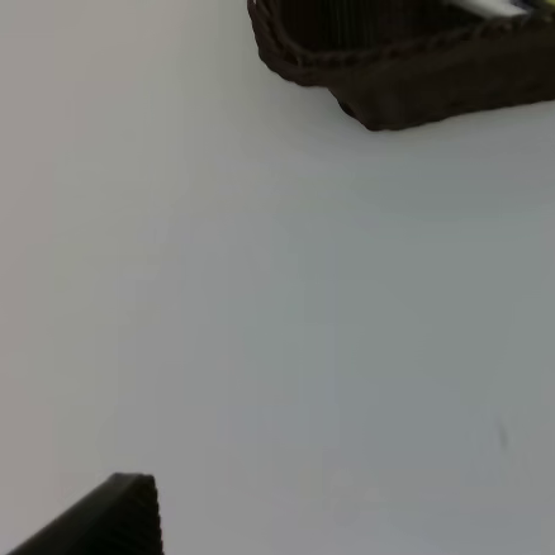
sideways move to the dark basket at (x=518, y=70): right: 7 centimetres
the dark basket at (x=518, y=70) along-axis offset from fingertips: 32 centimetres
